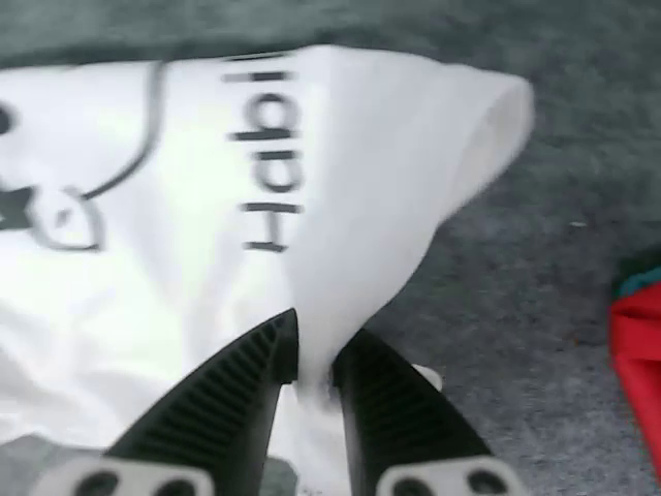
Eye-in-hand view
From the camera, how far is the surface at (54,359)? 17.1 cm
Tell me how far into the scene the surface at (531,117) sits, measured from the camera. 14.2 cm
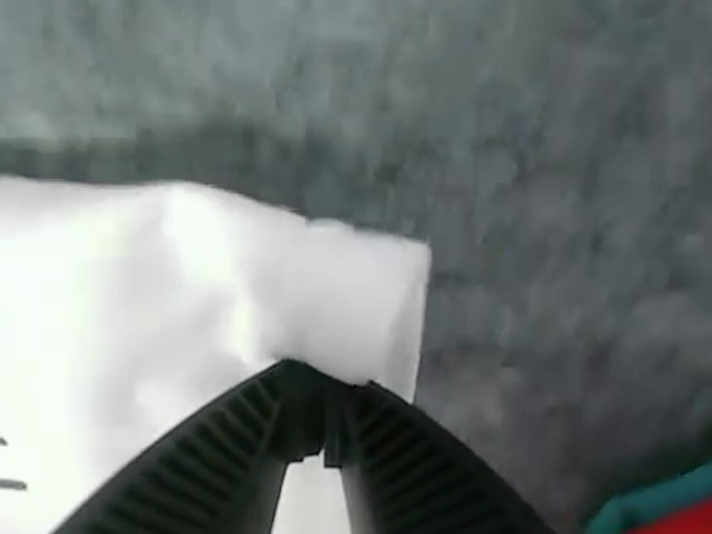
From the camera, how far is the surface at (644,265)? 11.8 cm
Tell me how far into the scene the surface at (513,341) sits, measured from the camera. 12.4 cm
